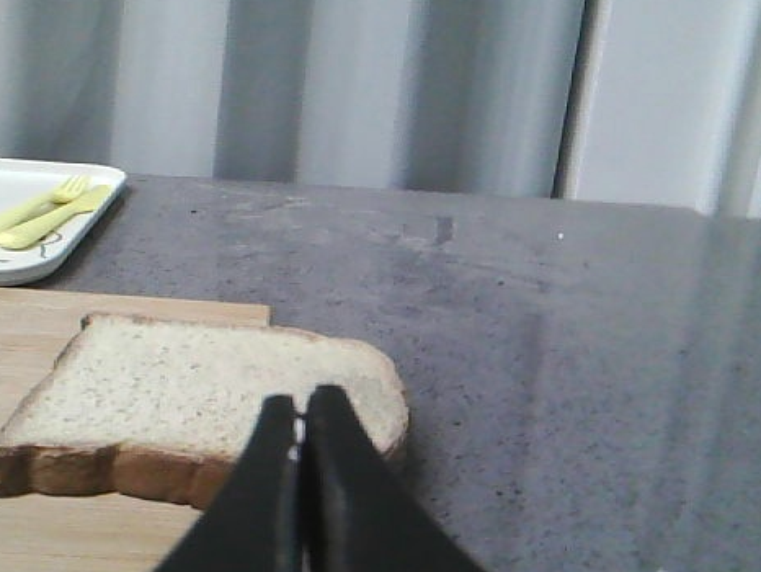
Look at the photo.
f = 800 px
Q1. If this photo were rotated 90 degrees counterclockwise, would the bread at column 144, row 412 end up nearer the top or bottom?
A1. bottom

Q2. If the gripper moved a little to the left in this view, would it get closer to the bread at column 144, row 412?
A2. yes

